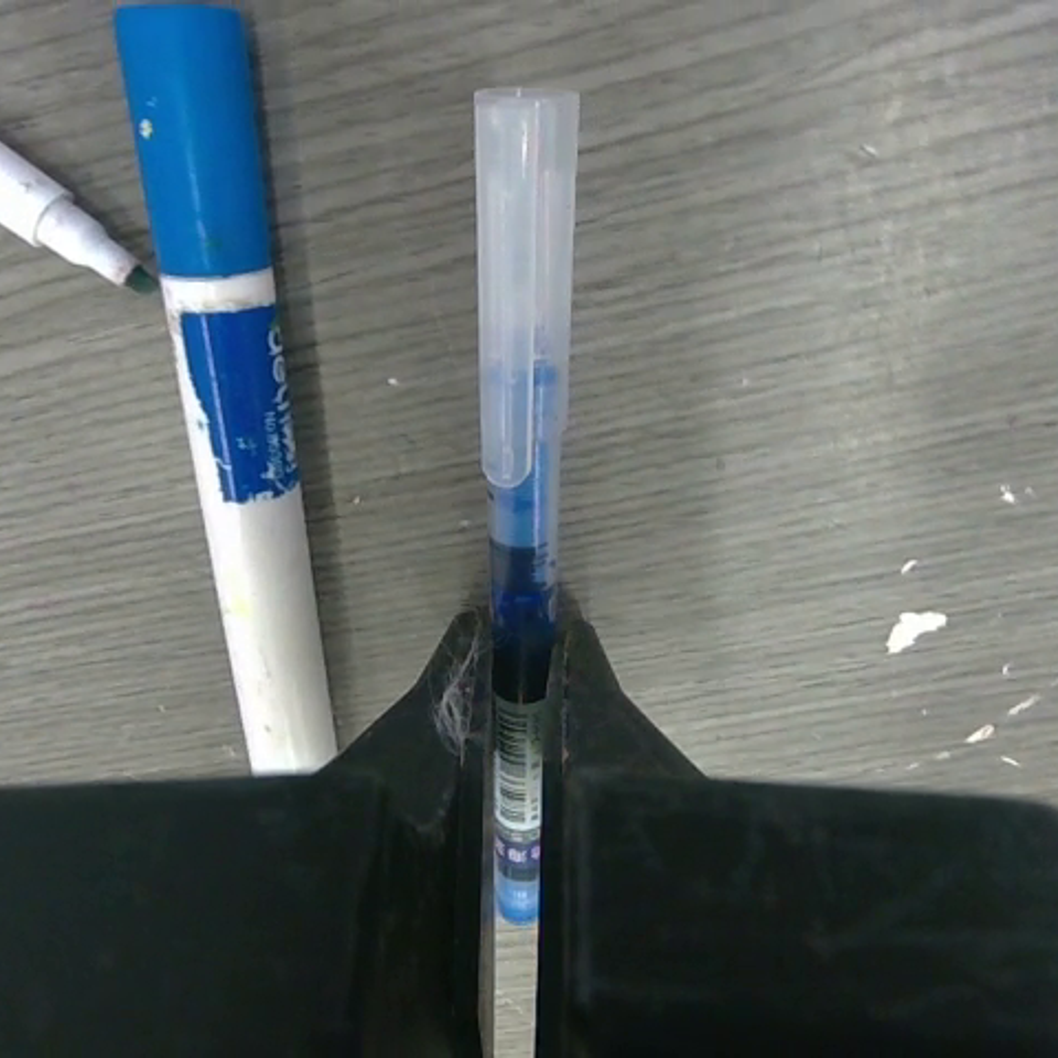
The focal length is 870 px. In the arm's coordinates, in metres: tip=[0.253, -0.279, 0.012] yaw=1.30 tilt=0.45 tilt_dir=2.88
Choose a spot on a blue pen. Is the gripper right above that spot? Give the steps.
Blue pen: at (181, 49)
Going straight down, the gripper lands at: (510, 628)
Offset right in the image ≈ -0.039 m
Offset up in the image ≈ 0.088 m
Image right, in the arm's axes = (cos(yaw), sin(yaw)) = (cos(1.30), sin(1.30)) = (0.267, 0.964)
Image up, in the arm's axes = (-sin(yaw), cos(yaw)) = (-0.964, 0.267)
Move = offset right × image right + offset up × image up = -0.039 × (0.267, 0.964) + 0.088 × (-0.964, 0.267) = (-0.095, -0.014) m
Target = tip + move = (0.253, -0.279) + (-0.095, -0.014) = (0.158, -0.293) m
Distance to move = √((-0.095)² + (-0.014)²) = 0.096 m
Lined up (within 0.02 m)? 0.096 ≥ 0.02, so no
